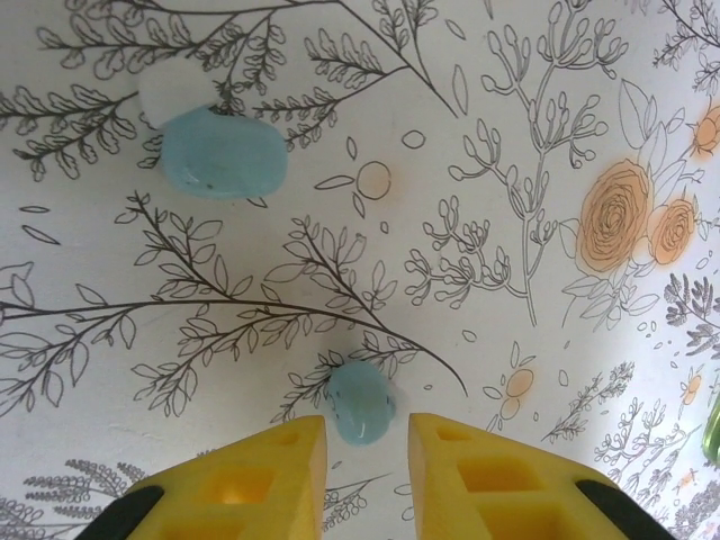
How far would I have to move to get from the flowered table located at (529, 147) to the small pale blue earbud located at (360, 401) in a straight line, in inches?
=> ~3.3 inches
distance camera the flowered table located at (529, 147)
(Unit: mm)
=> It's 122 millimetres away.
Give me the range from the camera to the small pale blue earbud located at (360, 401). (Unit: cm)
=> Roughly 11.2 centimetres.
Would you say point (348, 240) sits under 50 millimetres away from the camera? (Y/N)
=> N
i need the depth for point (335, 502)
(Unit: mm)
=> It's 127 millimetres away.
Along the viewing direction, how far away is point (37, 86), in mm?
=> It's roughly 68 millimetres from the lens.
